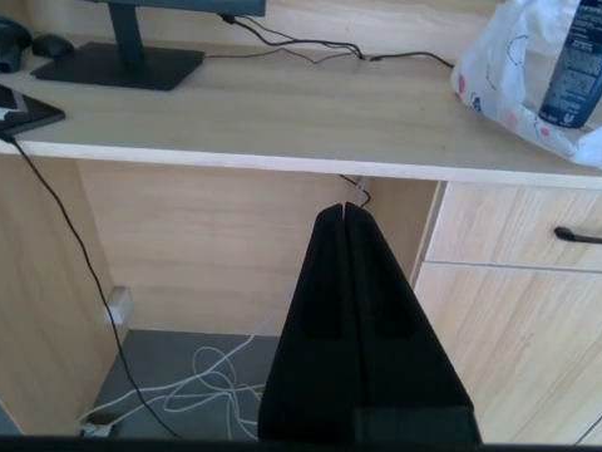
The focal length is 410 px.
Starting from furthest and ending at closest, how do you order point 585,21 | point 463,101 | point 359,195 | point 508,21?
point 359,195 → point 463,101 → point 508,21 → point 585,21

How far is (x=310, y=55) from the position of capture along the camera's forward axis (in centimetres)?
84.9

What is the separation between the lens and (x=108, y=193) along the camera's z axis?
44.91 inches

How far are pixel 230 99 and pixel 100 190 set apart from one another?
0.680 metres

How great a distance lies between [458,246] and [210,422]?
1.014m

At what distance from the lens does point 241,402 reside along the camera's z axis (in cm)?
129.8

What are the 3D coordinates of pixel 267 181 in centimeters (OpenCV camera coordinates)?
(-8.7, -11.7, 110.3)

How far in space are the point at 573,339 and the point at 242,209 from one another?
83.4 centimetres

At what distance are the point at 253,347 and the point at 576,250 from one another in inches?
43.76

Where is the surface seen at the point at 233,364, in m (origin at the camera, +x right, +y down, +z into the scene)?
(-0.227, 0.479, 1.393)

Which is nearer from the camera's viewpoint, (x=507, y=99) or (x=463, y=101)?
(x=507, y=99)

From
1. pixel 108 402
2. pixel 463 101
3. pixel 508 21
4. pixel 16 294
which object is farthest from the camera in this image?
pixel 108 402

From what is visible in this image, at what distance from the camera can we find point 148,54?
77.0 cm

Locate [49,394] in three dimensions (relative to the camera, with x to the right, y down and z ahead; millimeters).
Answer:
(-626, 422, 1025)

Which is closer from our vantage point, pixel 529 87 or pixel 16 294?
pixel 529 87

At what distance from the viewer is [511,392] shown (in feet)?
2.573

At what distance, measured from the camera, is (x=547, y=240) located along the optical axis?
572 mm

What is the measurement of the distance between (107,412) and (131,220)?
600 millimetres

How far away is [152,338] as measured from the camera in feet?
4.778

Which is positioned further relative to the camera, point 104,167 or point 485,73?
point 104,167

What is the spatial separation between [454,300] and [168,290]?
1.008 m

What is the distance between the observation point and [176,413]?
1.263 m

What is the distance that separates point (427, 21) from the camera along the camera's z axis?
860 mm
